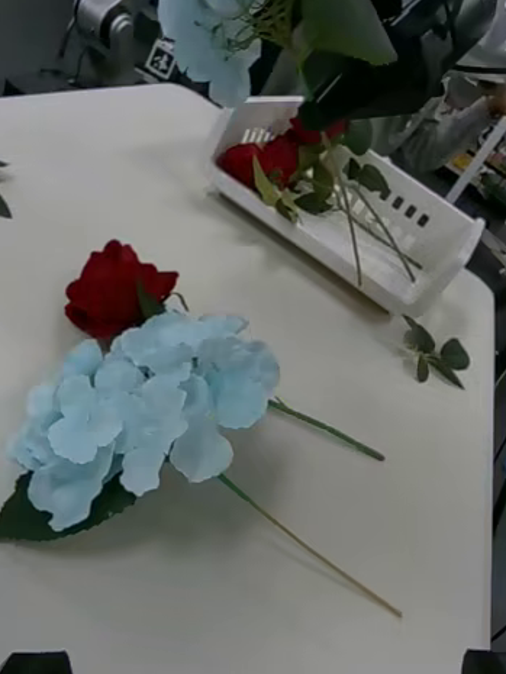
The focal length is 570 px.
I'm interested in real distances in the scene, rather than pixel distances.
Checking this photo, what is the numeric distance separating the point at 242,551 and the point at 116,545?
0.086 meters

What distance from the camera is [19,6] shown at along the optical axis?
11.783ft

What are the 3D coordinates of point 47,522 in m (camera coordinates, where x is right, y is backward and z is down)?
(-0.118, -0.321, 0.107)

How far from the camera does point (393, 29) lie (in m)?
0.413

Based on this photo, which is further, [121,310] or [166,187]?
[166,187]

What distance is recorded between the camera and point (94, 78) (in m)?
2.411

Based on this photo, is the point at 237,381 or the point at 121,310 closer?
the point at 237,381

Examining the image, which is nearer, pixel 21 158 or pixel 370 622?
pixel 370 622

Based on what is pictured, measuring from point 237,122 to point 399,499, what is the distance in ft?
1.778

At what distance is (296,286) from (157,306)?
289mm

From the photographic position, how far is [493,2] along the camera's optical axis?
453 millimetres

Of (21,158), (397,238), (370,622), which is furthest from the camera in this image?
(397,238)

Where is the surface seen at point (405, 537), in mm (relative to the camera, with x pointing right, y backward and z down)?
(126, -453, 165)

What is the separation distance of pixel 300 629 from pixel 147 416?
17.1 centimetres

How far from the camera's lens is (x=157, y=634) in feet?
1.004

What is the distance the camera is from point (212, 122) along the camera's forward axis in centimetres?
104.4

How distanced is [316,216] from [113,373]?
0.637 m

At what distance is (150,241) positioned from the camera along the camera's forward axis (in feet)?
2.069

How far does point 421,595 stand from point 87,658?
25.2cm

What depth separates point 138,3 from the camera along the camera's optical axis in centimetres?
205.5

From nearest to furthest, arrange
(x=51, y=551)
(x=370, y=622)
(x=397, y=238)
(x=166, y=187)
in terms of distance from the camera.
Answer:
1. (x=51, y=551)
2. (x=370, y=622)
3. (x=166, y=187)
4. (x=397, y=238)

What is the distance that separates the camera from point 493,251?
4070mm

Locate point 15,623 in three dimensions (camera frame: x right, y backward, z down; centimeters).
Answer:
(-12.1, -27.9, 14.6)
